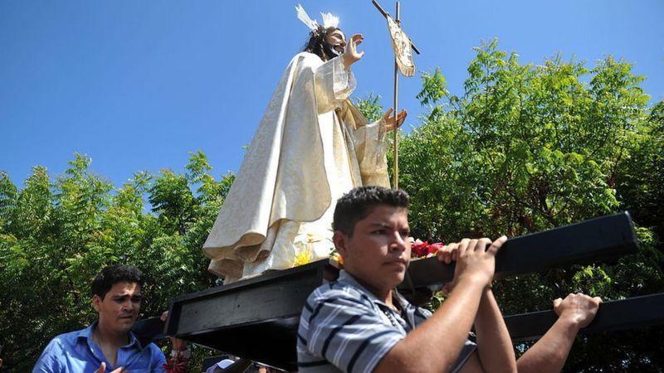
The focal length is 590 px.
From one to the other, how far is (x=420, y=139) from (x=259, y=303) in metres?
12.3

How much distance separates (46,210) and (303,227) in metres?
16.4

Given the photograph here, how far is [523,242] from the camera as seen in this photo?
185cm

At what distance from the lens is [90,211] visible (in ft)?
56.9

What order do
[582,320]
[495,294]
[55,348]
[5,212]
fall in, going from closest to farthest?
[582,320]
[55,348]
[495,294]
[5,212]

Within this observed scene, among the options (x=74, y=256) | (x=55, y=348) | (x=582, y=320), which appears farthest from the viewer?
(x=74, y=256)

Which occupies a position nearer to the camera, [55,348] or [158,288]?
[55,348]

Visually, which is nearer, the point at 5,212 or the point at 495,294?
the point at 495,294

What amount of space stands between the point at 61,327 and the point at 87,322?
80 centimetres

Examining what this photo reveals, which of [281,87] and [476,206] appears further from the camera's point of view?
[476,206]

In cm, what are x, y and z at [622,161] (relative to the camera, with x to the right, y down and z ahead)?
(644, -56, 1298)

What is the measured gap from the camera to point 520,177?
37.0 ft

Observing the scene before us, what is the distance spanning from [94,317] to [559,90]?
12.1 m

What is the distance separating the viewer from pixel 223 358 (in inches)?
237

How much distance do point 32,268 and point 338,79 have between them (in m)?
14.0

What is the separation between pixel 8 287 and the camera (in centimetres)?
1554

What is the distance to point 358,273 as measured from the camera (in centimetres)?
192

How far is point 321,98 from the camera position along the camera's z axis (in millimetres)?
4707

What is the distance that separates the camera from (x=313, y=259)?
3865 mm

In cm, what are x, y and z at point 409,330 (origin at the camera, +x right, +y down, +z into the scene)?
(26, 47, 193)

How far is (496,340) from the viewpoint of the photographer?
77.5 inches

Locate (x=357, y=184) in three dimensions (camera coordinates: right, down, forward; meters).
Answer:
(0.21, -0.02, 4.86)

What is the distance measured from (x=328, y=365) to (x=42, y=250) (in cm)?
1594
